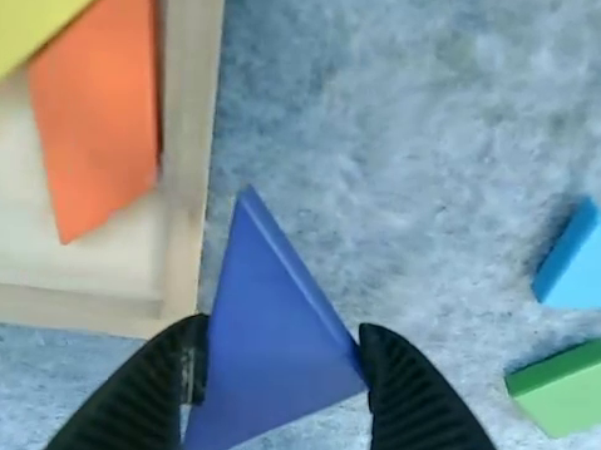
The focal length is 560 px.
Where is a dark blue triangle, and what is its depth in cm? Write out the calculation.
Pixel: (265, 330)
Endpoints: (209, 325), (358, 355)
Apparent size = sqrt((358 - 209)^2 + (355 - 325)^2) = 152 px
Physical size ≈ 3.1 cm
Depth = focal length * physical size / apparent size = 560 * 3.1 / 152 = 11.4 cm
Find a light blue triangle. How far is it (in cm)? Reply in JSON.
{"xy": [589, 265], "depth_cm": 14.8}
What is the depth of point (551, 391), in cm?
18.8
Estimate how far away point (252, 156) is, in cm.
13.7
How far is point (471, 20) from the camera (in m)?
0.115
